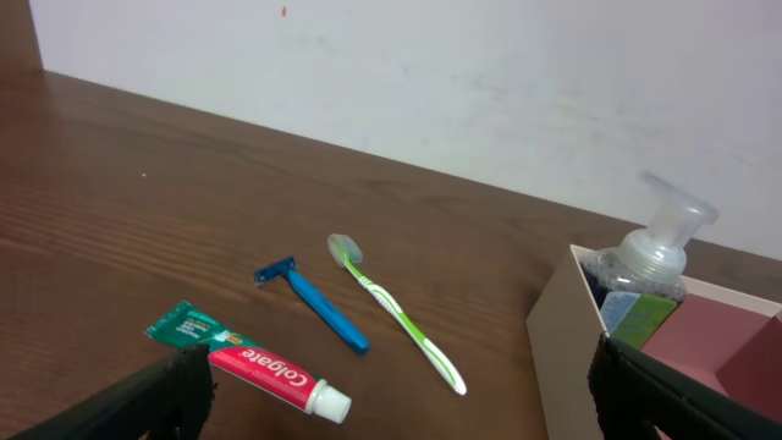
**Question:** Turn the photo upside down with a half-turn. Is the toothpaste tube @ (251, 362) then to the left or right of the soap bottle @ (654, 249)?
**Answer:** right

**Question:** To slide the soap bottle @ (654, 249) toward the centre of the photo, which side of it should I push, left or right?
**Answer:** right

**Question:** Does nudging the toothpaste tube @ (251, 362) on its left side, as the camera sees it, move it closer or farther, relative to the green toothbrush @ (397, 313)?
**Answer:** closer

